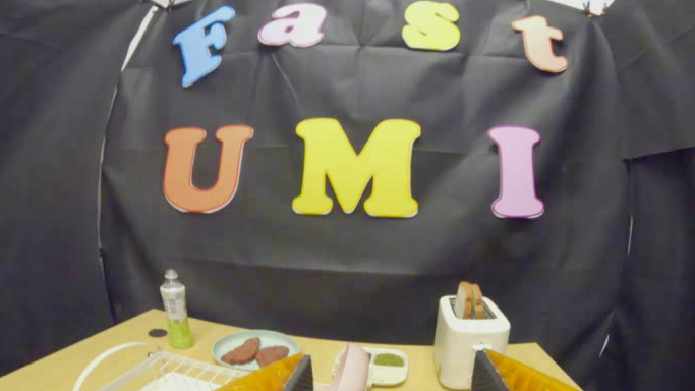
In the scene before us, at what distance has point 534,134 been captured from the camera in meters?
0.84

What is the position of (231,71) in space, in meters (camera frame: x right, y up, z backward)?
(-0.389, 0.468, -0.954)

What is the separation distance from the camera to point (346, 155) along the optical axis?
90.0cm

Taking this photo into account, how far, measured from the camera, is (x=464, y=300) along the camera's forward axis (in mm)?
595

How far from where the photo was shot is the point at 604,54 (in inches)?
31.77

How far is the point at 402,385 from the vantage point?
21.18 inches

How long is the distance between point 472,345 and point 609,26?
1.34 m

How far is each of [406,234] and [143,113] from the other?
39.11 inches

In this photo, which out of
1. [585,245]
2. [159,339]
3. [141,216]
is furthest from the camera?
[141,216]

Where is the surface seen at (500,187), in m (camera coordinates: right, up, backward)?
(0.419, 0.032, -0.842)

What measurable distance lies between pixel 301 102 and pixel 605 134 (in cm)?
96.3

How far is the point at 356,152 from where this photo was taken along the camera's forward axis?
2.948 ft

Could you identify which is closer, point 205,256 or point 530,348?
point 530,348

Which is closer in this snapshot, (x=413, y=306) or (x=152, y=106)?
(x=413, y=306)

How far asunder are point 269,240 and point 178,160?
0.42 metres

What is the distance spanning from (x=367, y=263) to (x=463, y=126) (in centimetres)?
51.4

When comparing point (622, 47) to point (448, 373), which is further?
point (622, 47)

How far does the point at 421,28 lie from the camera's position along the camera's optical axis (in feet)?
2.99

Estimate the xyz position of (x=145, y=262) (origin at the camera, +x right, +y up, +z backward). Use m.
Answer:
(-0.683, -0.223, -0.913)

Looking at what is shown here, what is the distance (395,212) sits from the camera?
2.857 feet

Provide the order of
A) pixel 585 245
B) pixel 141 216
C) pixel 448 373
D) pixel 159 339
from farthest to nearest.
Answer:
1. pixel 141 216
2. pixel 585 245
3. pixel 159 339
4. pixel 448 373

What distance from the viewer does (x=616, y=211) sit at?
0.77 metres

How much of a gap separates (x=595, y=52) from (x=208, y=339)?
162.8cm
